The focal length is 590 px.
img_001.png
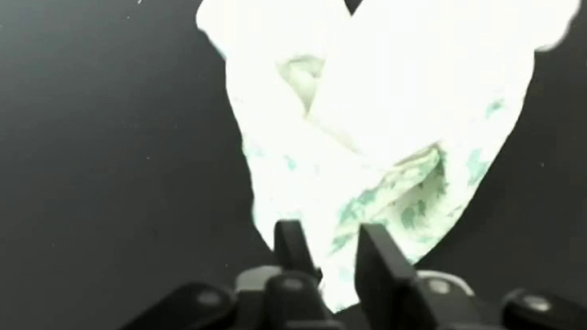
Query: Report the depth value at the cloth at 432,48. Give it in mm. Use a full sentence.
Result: The z-distance from the camera to the cloth at 432,48 is 302 mm.
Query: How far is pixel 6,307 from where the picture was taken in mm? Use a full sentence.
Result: Pixel 6,307 is at a depth of 424 mm.
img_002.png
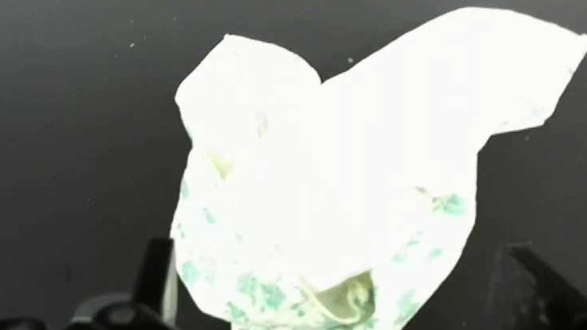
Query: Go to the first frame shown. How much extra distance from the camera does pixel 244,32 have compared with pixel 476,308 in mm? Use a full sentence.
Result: The front-to-back separation from pixel 476,308 back to pixel 244,32 is 197 mm.
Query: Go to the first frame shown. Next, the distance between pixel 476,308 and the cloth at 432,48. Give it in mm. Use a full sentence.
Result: The straight-line distance between pixel 476,308 and the cloth at 432,48 is 198 mm.
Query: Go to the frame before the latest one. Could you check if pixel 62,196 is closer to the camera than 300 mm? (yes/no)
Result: no
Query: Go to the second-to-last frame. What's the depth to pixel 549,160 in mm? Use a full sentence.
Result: The camera sees pixel 549,160 at a depth of 347 mm.
